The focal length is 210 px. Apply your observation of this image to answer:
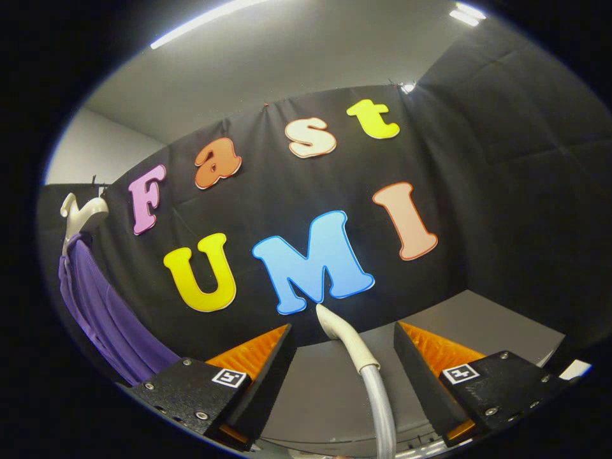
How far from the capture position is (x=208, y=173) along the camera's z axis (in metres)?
0.77

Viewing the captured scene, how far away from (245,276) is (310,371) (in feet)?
1.50

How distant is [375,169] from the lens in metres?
0.69

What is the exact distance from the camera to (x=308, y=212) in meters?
0.70

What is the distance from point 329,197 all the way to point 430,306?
566 mm

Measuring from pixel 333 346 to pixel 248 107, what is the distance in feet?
3.77

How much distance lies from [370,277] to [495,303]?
16.04 inches

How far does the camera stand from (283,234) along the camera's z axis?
69.9 centimetres

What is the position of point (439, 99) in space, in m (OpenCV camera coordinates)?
(0.488, -0.609, 0.539)

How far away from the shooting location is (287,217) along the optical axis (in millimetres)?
707

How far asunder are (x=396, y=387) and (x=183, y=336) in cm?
85.6

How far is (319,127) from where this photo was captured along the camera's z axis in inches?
29.69

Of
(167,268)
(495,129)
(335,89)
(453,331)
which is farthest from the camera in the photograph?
(335,89)

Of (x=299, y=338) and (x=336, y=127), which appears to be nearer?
(x=299, y=338)

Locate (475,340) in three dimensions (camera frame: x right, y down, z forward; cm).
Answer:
(26.7, 21.1, 20.6)

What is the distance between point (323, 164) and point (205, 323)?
82.5cm

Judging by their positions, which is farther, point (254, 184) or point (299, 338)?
point (254, 184)

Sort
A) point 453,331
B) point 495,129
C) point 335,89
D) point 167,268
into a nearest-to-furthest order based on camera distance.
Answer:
point 453,331
point 495,129
point 167,268
point 335,89

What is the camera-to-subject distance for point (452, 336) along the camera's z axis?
0.815 ft

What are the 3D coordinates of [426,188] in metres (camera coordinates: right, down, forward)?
(0.428, -0.177, 0.649)

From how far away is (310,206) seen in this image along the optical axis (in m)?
0.70

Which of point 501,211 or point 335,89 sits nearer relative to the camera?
point 501,211

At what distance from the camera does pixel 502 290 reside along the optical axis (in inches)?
17.11
